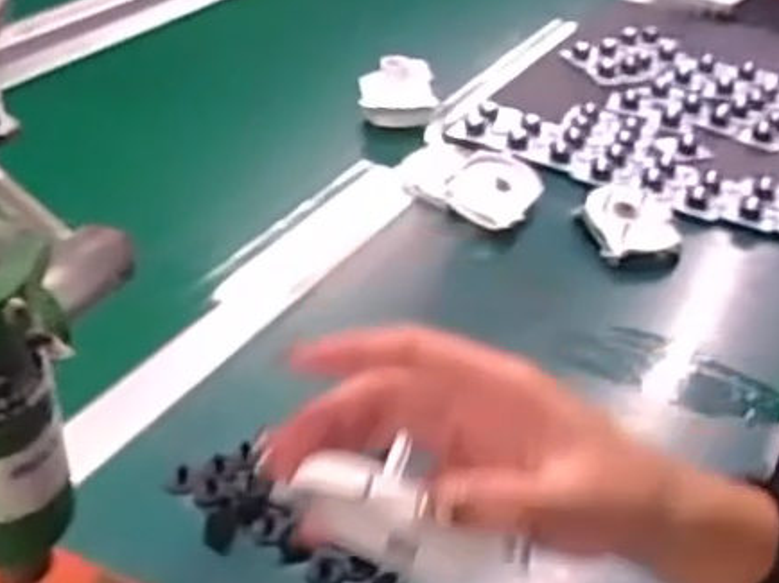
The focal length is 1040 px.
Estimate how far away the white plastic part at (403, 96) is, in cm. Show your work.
Edge pixels: (357, 100), (438, 100)
Physical size ≈ 7.7 cm
Size in the image = 438 - 357 = 81 px
Depth = focal length × physical size / size in the image = 1040 × 7.7 / 81 = 98.9 cm
